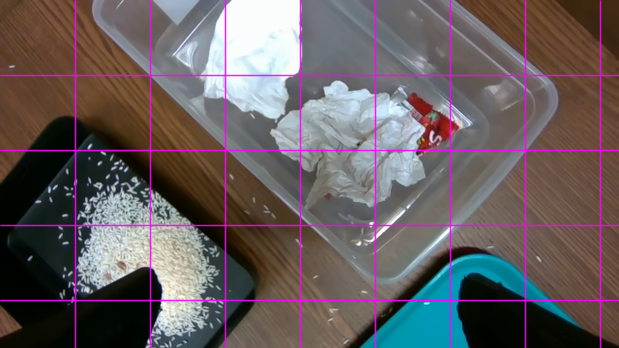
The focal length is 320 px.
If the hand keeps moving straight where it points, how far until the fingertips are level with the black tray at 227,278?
approx. 17.3 cm
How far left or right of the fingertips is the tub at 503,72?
right 14.3 cm
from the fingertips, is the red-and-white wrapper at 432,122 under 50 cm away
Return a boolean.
true
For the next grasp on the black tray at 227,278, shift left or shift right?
left
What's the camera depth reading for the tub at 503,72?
approx. 23.0 cm
